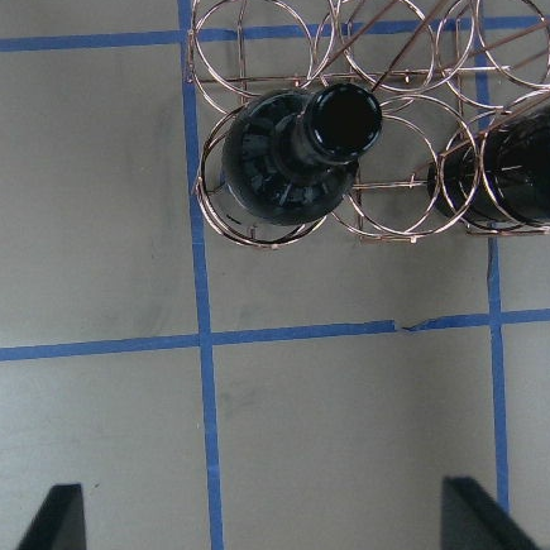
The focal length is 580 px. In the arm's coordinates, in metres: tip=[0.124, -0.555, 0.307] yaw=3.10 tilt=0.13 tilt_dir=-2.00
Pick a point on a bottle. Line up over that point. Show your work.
Bottle: pixel (290, 163)
Spot straight below the gripper: (213, 362)
Error right in the image: about 0.028 m
Error up in the image: about 0.113 m
Image right, in the arm's axes = (cos(yaw), sin(yaw)) = (cos(3.10), sin(3.10)) = (-0.999, 0.042)
Image up, in the arm's axes = (-sin(yaw), cos(yaw)) = (-0.042, -0.999)
Move = error right * image right + error up * image up = 0.028 * (-0.999, 0.042) + 0.113 * (-0.042, -0.999) = (-0.033, -0.112) m
Target = tip + move = (0.124, -0.555) + (-0.033, -0.112) = (0.091, -0.667) m
Distance to move = sqrt((-0.033)^2 + (-0.112)^2) = 0.117 m
Lined up already (within 0.02 m)? 0.117 >= 0.02, so no
